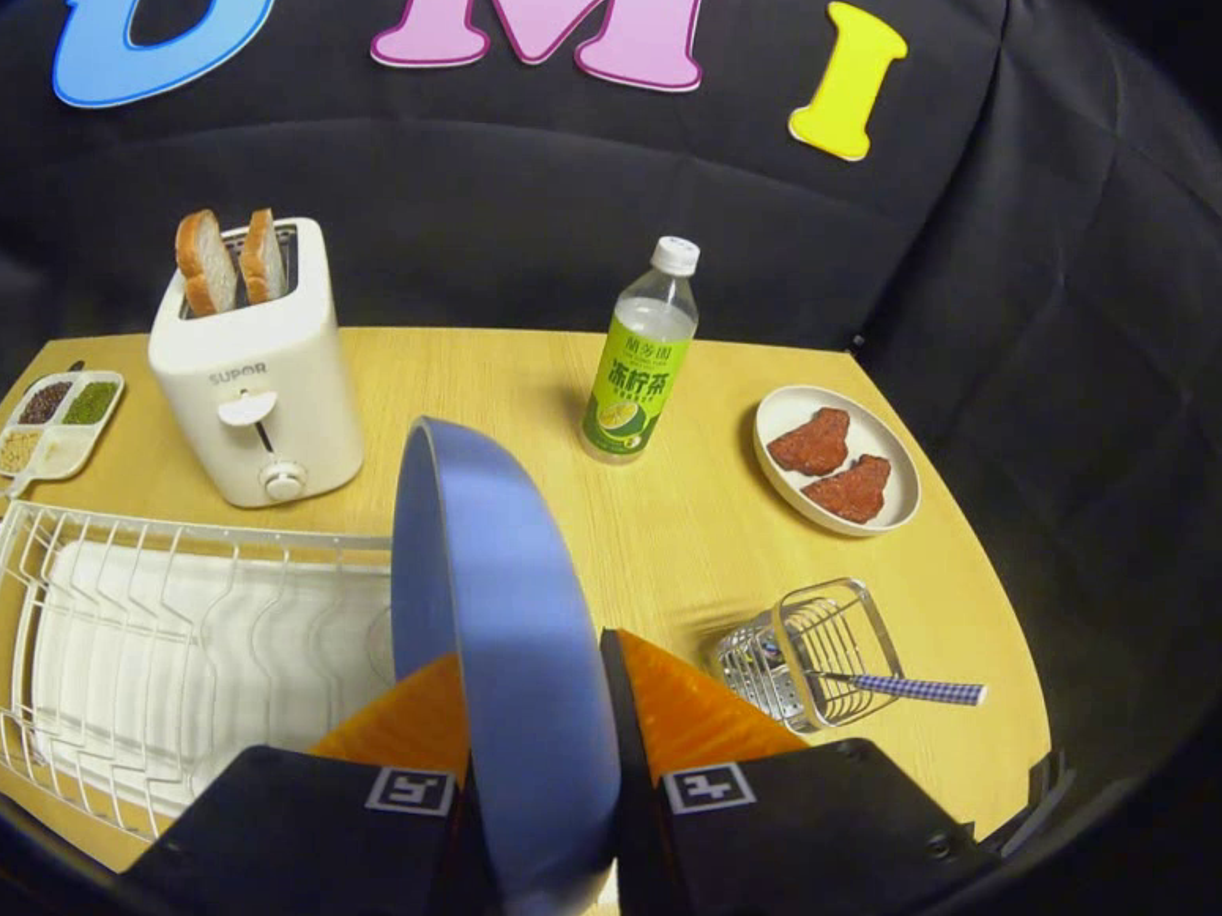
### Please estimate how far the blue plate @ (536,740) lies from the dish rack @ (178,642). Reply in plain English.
Estimated: 31.6 centimetres.

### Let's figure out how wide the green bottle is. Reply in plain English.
Somewhere near 5.7 centimetres.

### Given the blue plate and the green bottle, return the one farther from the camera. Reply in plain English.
The green bottle, by depth.

